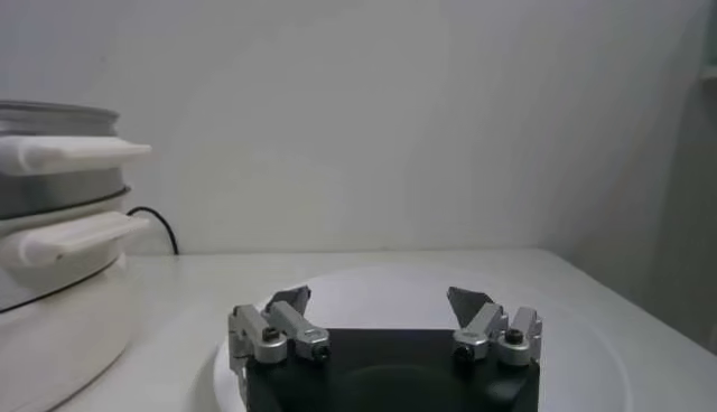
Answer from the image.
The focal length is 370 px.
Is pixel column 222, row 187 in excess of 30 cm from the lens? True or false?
True.
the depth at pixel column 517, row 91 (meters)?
Maybe 0.572 m.
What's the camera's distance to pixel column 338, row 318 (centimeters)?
Pixel column 338, row 318 sits about 38.5 cm away.
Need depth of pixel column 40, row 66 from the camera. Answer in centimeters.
57.8 cm from the camera.
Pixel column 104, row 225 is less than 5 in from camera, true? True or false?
False.
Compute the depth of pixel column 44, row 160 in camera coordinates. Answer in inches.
Close to 8.8 in.
